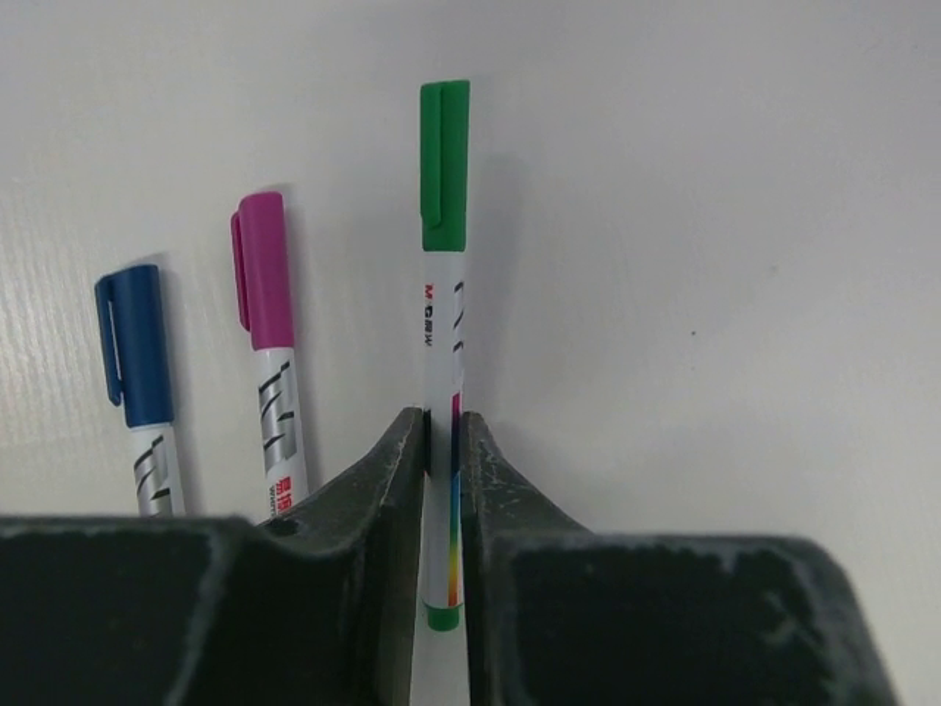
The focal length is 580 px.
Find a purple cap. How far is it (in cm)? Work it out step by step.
Location: (259, 243)
Edges: (255, 194), (267, 348)
Apparent span = √((267 − 255)² + (348 − 194)²) = 154 px
Physical span ≈ 4.1 cm
Depth = focal length × physical span ÷ apparent span = 580 × 4.1 ÷ 154 = 15.4 cm
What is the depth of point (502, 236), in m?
0.173
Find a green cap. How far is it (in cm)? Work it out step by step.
Location: (446, 102)
Edges: (444, 83), (444, 250)
Apparent span = 250 − 83 = 167 px
Physical span ≈ 3.7 cm
Depth = focal length × physical span ÷ apparent span = 580 × 3.7 ÷ 167 = 12.9 cm
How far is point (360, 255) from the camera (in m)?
0.165
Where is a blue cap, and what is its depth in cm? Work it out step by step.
Location: (128, 293)
Edges: (126, 269), (141, 426)
Apparent span = √((141 − 126)² + (426 − 269)²) = 158 px
Physical span ≈ 3.9 cm
Depth = focal length × physical span ÷ apparent span = 580 × 3.9 ÷ 158 = 14.3 cm
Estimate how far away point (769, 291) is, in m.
0.189
